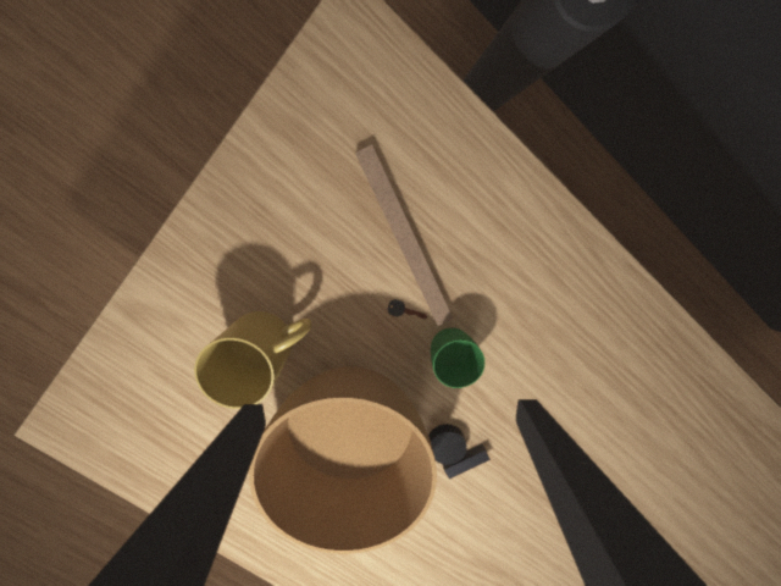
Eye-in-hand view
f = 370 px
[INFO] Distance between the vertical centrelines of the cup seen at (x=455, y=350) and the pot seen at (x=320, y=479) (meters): 0.168
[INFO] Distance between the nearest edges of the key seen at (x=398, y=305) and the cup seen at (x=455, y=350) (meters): 0.023
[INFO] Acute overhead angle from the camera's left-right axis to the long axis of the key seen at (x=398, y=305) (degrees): 18
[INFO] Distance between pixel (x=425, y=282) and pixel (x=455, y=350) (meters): 0.100
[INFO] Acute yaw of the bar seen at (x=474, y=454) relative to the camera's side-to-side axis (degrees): 29
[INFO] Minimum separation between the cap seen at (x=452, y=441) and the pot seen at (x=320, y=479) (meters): 0.016
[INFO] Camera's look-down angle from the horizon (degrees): 75
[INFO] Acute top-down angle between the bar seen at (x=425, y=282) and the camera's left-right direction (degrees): 64
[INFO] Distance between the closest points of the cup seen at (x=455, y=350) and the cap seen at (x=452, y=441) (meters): 0.083
